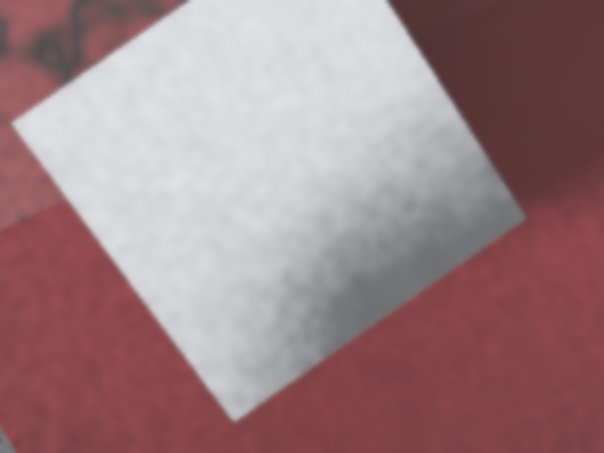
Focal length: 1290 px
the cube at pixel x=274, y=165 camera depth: 168 millimetres
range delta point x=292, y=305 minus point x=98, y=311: -47 millimetres
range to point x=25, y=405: 218 millimetres
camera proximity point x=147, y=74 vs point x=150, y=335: Point x=147, y=74
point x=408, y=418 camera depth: 223 millimetres
